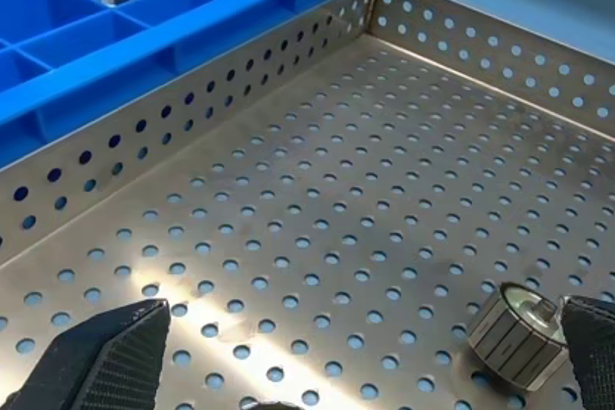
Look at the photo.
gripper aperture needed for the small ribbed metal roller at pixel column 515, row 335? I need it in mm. 35 mm or so.
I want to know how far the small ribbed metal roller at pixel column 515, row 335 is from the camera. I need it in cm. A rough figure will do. The small ribbed metal roller at pixel column 515, row 335 sits about 21 cm away.
